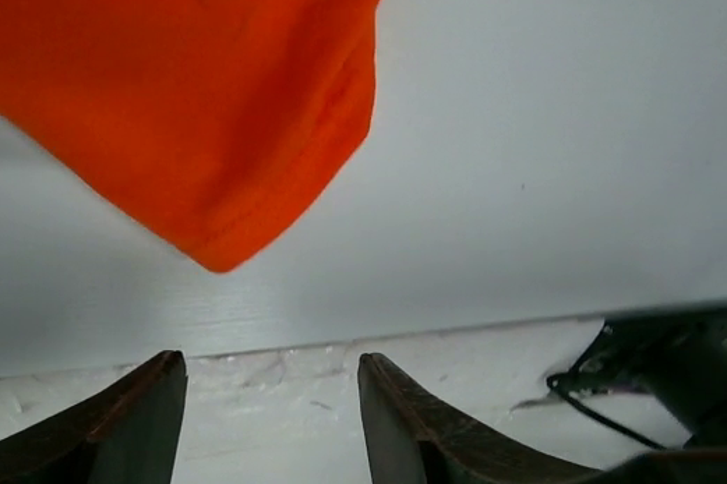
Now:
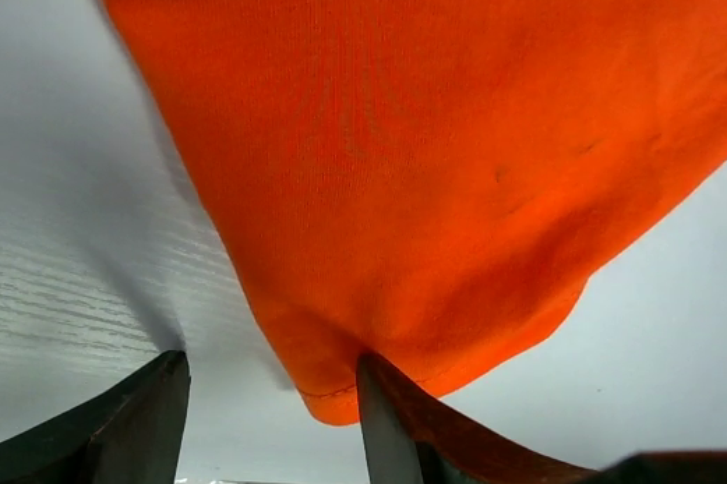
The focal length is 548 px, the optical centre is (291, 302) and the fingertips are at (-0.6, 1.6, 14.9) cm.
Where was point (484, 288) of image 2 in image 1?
[260, 103]
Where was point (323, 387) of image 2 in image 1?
[191, 236]
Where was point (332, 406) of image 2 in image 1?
[214, 254]
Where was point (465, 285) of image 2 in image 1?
[245, 108]
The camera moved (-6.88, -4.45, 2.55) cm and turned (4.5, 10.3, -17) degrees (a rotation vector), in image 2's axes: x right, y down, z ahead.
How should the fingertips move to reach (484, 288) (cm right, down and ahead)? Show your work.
Match in image 1: (260, 103)
Lens distortion: small
Corrected for the turn = (260, 103) rotated by (-4.5, -10.3, 17) degrees = (216, 132)
Disparity in x = 216 - 484 = -268 px
Pixels from centre = 216 - 291 = -75 px
Depth = (focal length * move right - pixels from centre * move ahead) / disparity = (548 * (-6.88) - (-75) * 2.55) / (-268) = (-3770.24 - (-191.25)) / (-268) = -3578.99 / (-268) = 13.4 cm
Right of the camera = (x - centre x) * depth / focal length = (484 - 291) * 13.4 / 548 = 4.7 cm
Down from the camera = (y - centre y) * depth / focal length = (288 - 302) * 13.4 / 548 = -0.3 cm
Offset = (right, down, depth) - fingertips = (4.7, -0.3, 13.4) - (-0.6, 1.6, 14.9) = (5.3, -1.9, -1.5) cm
Between the fingers? no
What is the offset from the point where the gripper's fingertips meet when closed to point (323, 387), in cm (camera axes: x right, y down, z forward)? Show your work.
Match in image 1: (191, 236)
Lens distortion: small
Corrected for the turn = (191, 236) rotated by (-4.5, -10.3, 17) degrees = (106, 235)
Disparity in x = 106 - 323 = -217 px
Pixels from centre = 106 - 291 = -185 px
Depth = (focal length * move right - pixels from centre * move ahead) / disparity = (548 * (-6.88) - (-185) * 2.55) / (-217) = (-3770.24 - (-471.75)) / (-217) = -3298.49 / (-217) = 15.2 cm
Right of the camera = (x - centre x) * depth / focal length = (323 - 291) * 15.2 / 548 = 0.9 cm
Down from the camera = (y - centre y) * depth / focal length = (387 - 302) * 15.2 / 548 = 2.4 cm
Offset = (right, down, depth) - fingertips = (0.9, 2.4, 15.2) - (-0.6, 1.6, 14.9) = (1.5, 0.8, 0.3) cm
Between the fingers? yes
